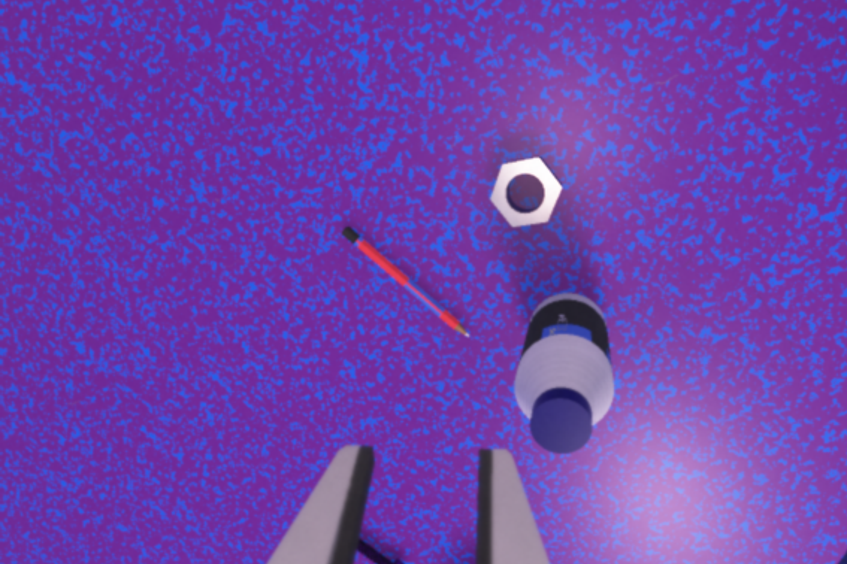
I want to know the distance between the gripper fingertips and the bolt at (381, 561). Use a full sentence. Answer: The separation between the fingertips and the bolt at (381, 561) measures 431 millimeters.
how far away is the bottle at (565, 372) from the camera in this shot
Answer in a sentence. Answer: The distance from the camera to the bottle at (565, 372) comes out to 302 millimeters.
find the forward offset of the nut at (511, 206) from the fingertips along the gripper's axis
Use a full sentence. Answer: The nut at (511, 206) lies ahead of the gripper tips, along the gripper axis, by 277 millimeters.
